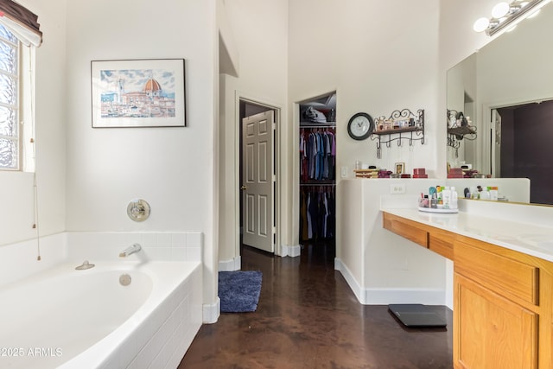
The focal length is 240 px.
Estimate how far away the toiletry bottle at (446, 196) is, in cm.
172.6
